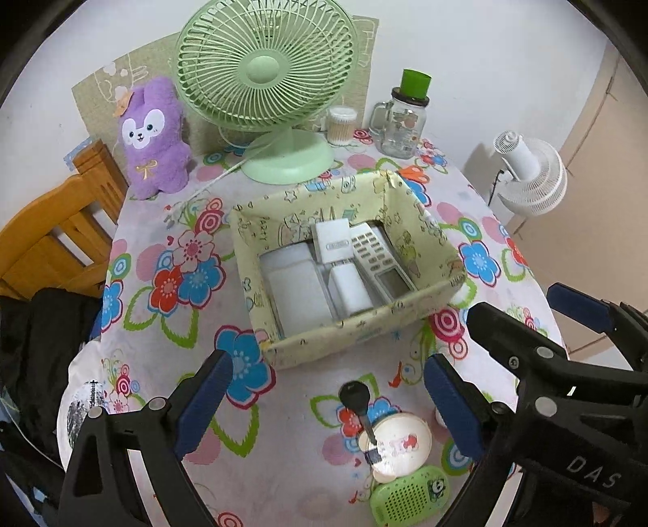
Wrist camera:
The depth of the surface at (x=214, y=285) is 29.5 centimetres.
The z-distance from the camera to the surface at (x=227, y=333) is 26.8 centimetres.
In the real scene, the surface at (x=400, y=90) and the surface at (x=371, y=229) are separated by 27.9 centimetres, point to point.
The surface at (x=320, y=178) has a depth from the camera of 39.8 centimetres.
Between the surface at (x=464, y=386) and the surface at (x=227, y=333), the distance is 25.4 centimetres.
